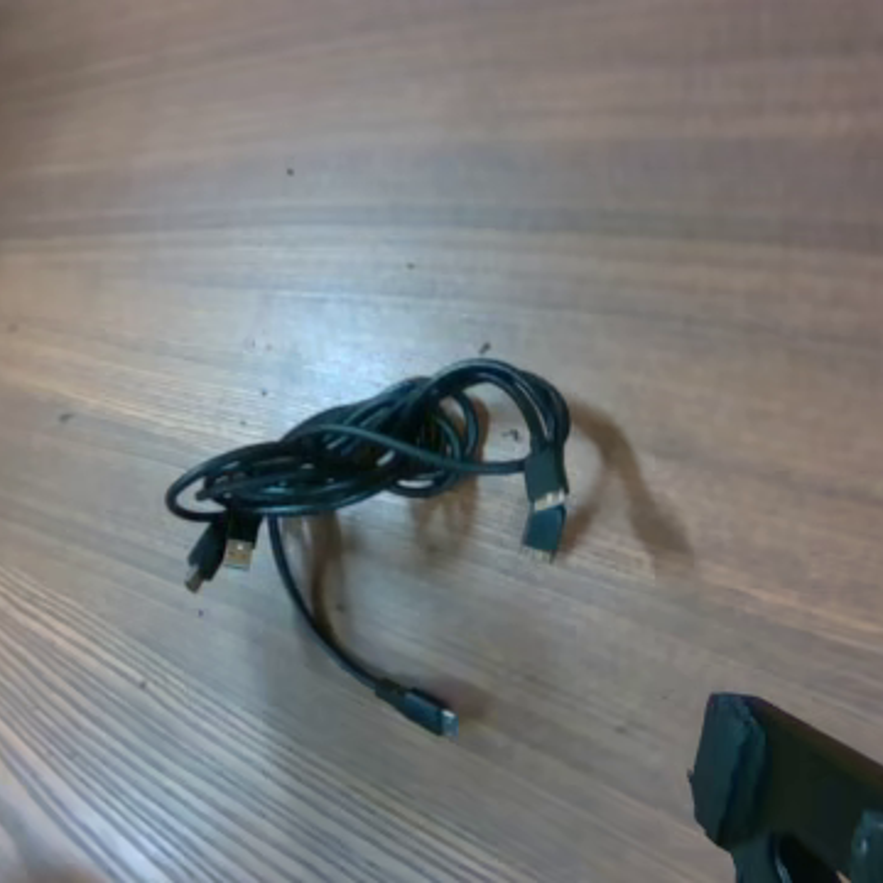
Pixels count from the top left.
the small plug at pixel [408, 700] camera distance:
35.3 centimeters.
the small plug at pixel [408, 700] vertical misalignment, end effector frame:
Down 18.1 centimeters.
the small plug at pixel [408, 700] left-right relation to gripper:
Right.
